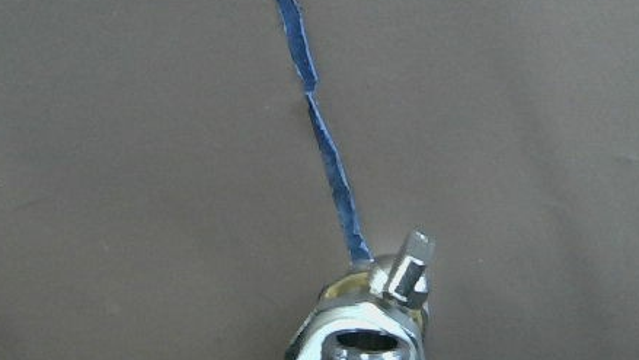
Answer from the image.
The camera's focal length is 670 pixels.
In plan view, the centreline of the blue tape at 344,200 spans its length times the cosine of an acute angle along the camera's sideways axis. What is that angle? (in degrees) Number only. 73
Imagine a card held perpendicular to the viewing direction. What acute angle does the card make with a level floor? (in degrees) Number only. 13
